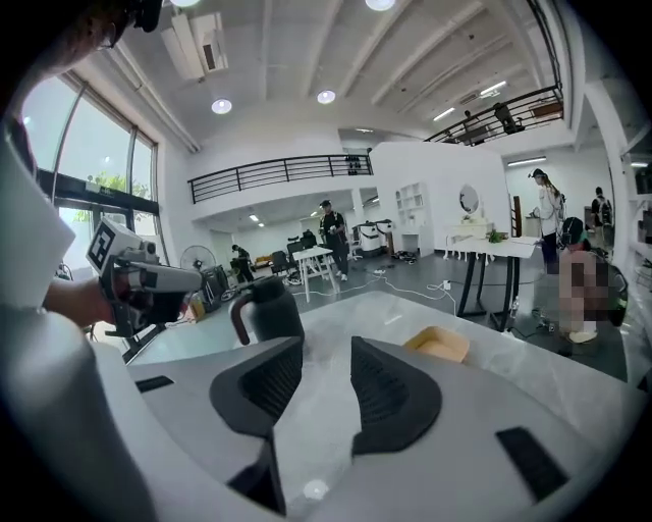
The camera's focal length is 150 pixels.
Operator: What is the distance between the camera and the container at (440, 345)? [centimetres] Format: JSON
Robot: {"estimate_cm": 29.0}
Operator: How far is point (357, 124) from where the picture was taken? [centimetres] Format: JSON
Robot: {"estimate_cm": 469.4}
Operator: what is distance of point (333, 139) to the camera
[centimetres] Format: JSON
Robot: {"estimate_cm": 461.0}
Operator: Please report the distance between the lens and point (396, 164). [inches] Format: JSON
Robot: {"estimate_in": 150.6}
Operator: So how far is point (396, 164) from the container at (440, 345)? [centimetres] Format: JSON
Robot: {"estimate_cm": 499.6}
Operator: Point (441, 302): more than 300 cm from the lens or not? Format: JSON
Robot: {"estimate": false}
